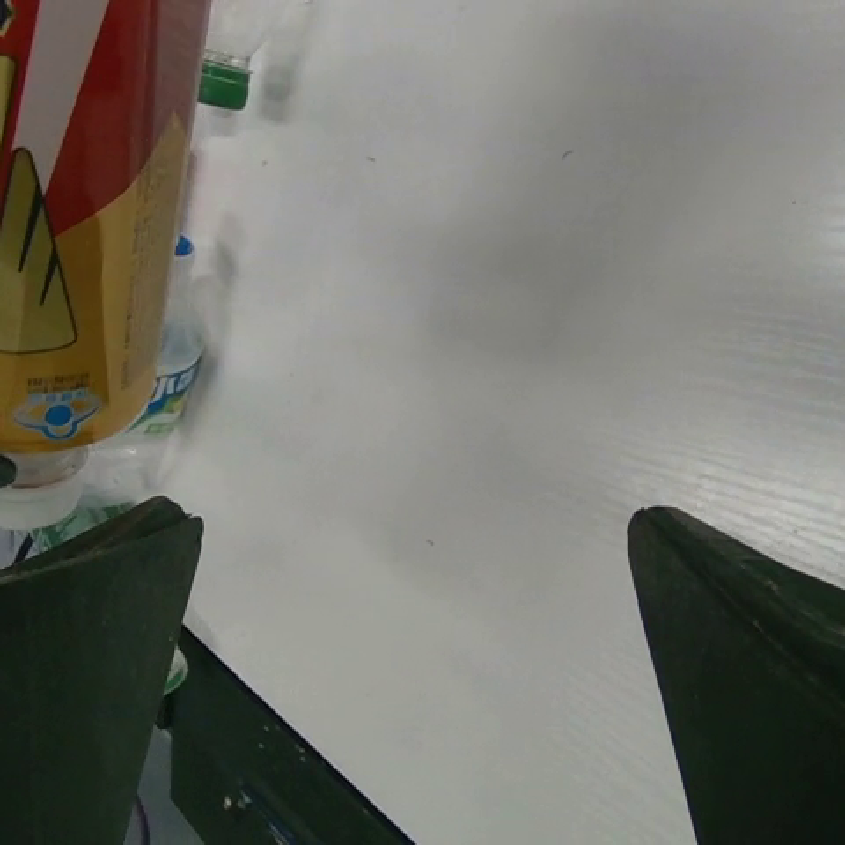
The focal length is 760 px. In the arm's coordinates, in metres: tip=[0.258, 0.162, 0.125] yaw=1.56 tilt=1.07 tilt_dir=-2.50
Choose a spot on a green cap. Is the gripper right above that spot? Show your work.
Green cap: at (224, 80)
Going straight down, the gripper lands at: (707, 454)
Offset right in the picture ≈ -0.231 m
Offset up in the picture ≈ 0.156 m
Picture right, in the arm's axes = (cos(yaw), sin(yaw)) = (cos(1.56), sin(1.56)) = (0.011, 1.000)
Picture up, in the arm's axes = (-sin(yaw), cos(yaw)) = (-1.000, 0.011)
Move = offset right × picture right + offset up × picture up = -0.231 × (0.011, 1.000) + 0.156 × (-1.000, 0.011) = (-0.159, -0.229) m
Target = tip + move = (0.258, 0.162) + (-0.159, -0.229) = (0.099, -0.067) m
Distance to move = √((-0.159)² + (-0.229)²) = 0.279 m
Lined up (within 0.02 m)? 0.279 ≥ 0.02, so no
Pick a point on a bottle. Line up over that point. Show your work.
Bottle: at (11, 219)
Going straight down, the gripper lands at: (707, 454)
Offset right in the picture ≈ -0.052 m
Offset up in the picture ≈ 0.055 m
Picture right, in the arm's axes = (cos(yaw), sin(yaw)) = (cos(1.56), sin(1.56)) = (0.011, 1.000)
Picture up, in the arm's axes = (-sin(yaw), cos(yaw)) = (-1.000, 0.011)
Move = offset right × picture right + offset up × picture up = -0.052 × (0.011, 1.000) + 0.055 × (-1.000, 0.011) = (-0.056, -0.051) m
Target = tip + move = (0.258, 0.162) + (-0.056, -0.051) = (0.202, 0.111) m
Distance to move = √((-0.056)² + (-0.051)²) = 0.076 m
Already lined up (within 0.02 m)? 0.076 ≥ 0.02, so no
